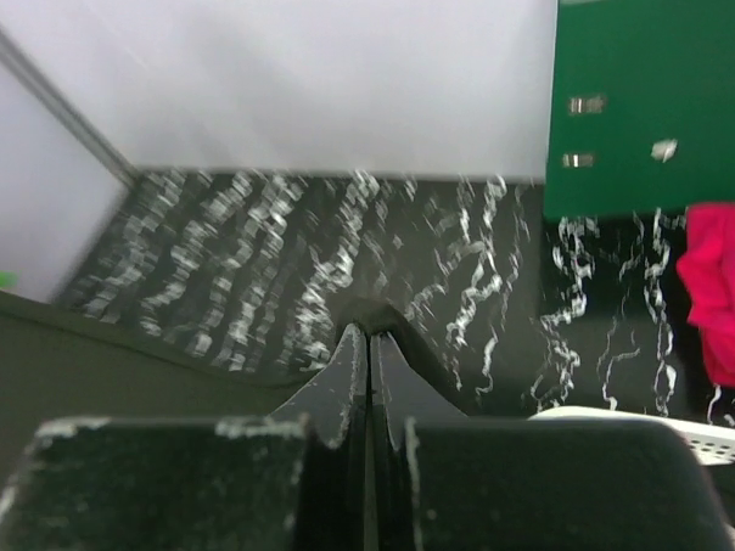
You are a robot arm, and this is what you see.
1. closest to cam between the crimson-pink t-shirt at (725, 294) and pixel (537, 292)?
the crimson-pink t-shirt at (725, 294)
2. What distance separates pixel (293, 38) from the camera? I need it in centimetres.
61.2 cm
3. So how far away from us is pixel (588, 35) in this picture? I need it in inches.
17.1 in
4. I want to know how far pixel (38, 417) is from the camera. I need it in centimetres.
31.6 cm
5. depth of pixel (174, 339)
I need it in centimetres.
72.2 cm
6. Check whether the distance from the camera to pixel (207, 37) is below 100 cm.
yes
